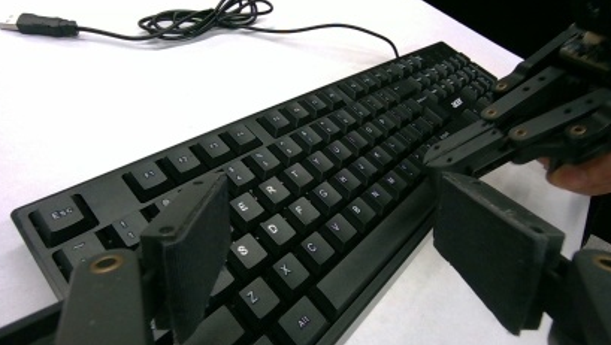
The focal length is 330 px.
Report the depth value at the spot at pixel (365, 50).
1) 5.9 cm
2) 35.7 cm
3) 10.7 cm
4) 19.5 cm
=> 2) 35.7 cm
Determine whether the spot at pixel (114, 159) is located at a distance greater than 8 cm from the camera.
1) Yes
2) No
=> 1) Yes
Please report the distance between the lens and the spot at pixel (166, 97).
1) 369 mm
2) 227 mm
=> 2) 227 mm
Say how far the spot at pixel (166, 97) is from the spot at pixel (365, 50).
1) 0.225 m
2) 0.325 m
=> 1) 0.225 m
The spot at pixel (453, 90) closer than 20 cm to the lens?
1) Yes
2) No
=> 2) No
